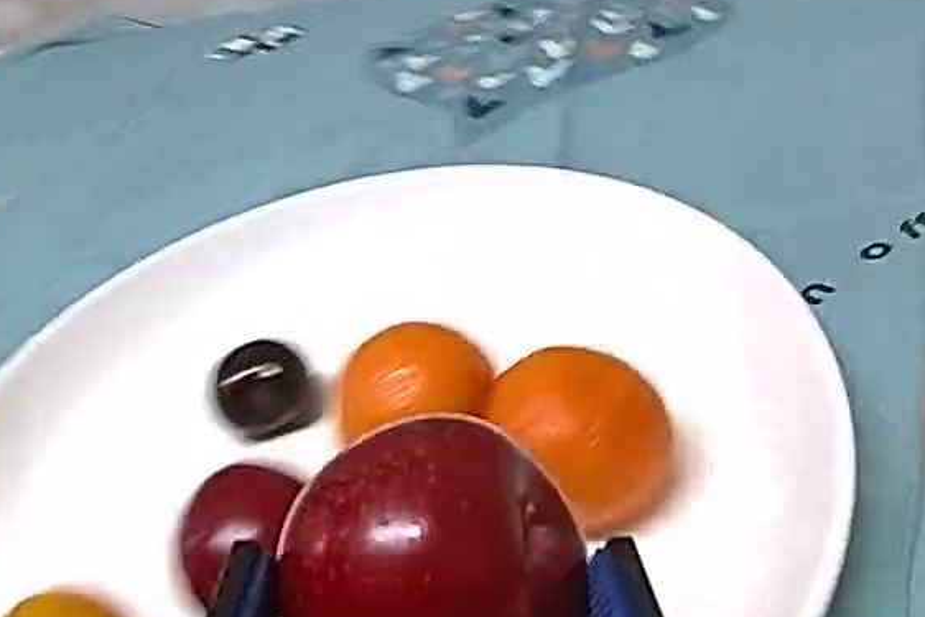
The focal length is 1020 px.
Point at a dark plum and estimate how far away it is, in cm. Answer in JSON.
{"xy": [262, 385], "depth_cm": 28.8}
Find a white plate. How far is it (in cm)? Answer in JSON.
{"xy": [716, 292], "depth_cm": 26.7}
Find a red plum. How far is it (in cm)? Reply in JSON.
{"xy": [432, 573], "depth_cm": 10.9}
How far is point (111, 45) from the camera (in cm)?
63.6
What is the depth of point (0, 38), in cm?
122.7
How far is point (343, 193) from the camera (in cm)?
34.7
